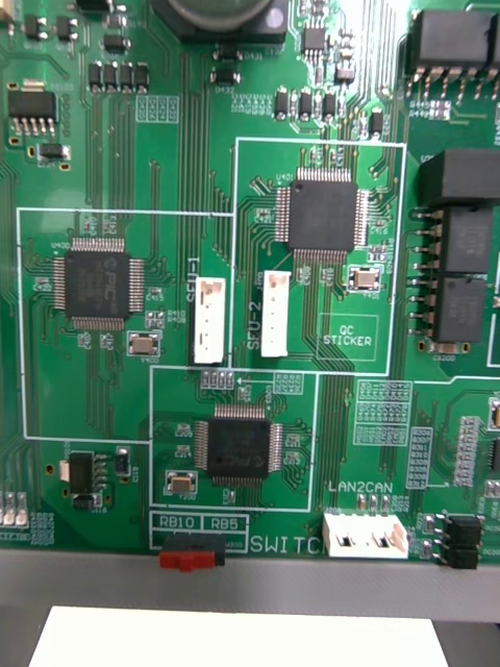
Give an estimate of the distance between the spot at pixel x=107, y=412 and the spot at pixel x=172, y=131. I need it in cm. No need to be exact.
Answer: Just about 4 cm.
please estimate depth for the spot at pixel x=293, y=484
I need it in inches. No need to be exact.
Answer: Around 3 in.
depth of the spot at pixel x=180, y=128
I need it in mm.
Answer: Roughly 60 mm from the viewpoint.
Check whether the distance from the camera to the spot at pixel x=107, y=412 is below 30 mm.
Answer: no
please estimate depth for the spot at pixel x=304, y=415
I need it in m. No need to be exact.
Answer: Its depth is about 0.07 m.
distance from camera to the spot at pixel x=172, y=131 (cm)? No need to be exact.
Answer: It's roughly 6 cm from the lens.
